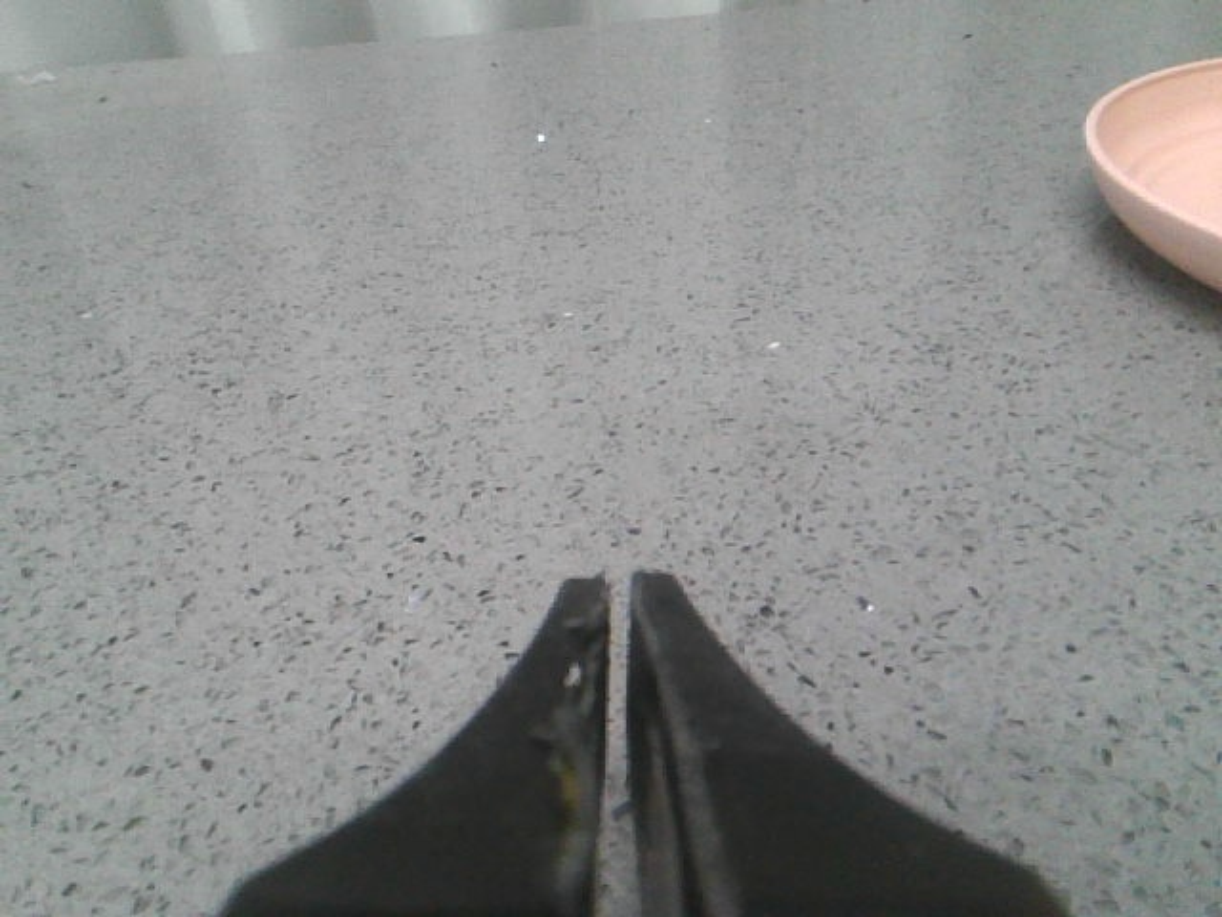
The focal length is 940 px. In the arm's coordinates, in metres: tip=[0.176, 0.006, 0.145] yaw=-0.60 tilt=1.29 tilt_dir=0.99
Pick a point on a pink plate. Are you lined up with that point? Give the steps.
Pink plate: at (1156, 128)
Spot straight below the gripper: (617, 855)
Offset right in the picture ≈ 0.182 m
Offset up in the picture ≈ 0.239 m
Picture right, in the arm's axes = (cos(yaw), sin(yaw)) = (cos(-0.60), sin(-0.60)) = (0.825, -0.565)
Picture up, in the arm's axes = (-sin(yaw), cos(yaw)) = (0.565, 0.825)
Move = offset right × picture right + offset up × picture up = 0.182 × (0.825, -0.565) + 0.239 × (0.565, 0.825) = (0.285, 0.094) m
Goal = tip + move = (0.176, 0.006) + (0.285, 0.094) = (0.461, 0.100) m
Length of the move = √(0.285² + 0.094²) = 0.300 m
Lined up (within 0.02 m)? 0.300 ≥ 0.02, so no
